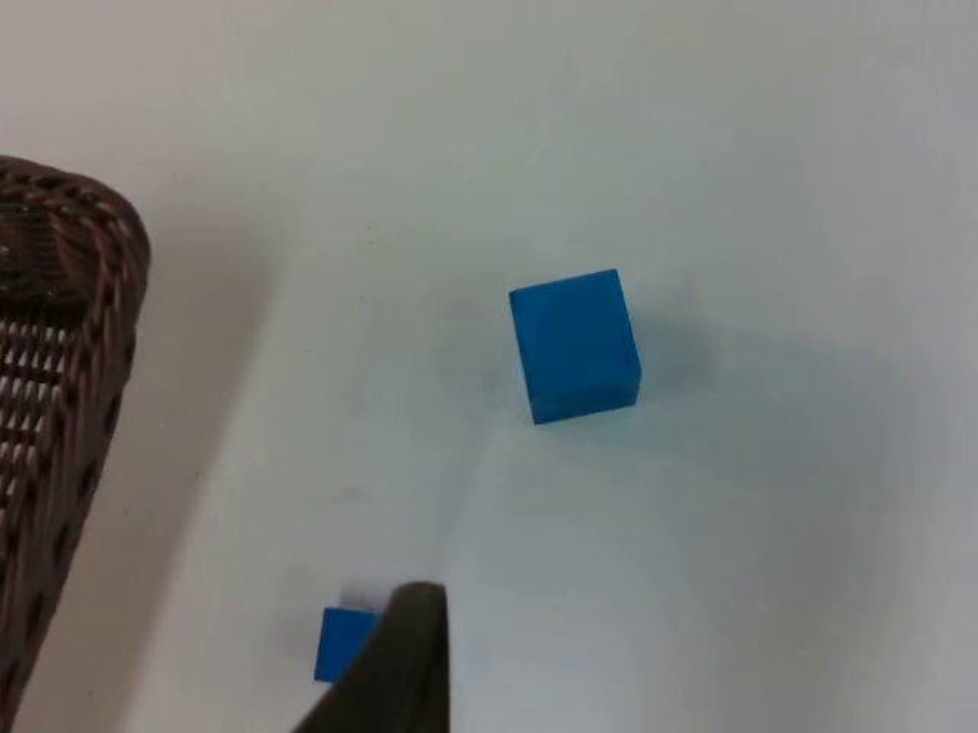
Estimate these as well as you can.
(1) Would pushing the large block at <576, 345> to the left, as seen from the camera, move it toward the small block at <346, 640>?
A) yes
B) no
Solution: A) yes
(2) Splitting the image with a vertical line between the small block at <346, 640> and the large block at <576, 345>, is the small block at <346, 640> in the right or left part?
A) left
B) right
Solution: A) left
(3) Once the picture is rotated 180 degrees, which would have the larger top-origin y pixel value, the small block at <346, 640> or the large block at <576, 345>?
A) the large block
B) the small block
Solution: A) the large block
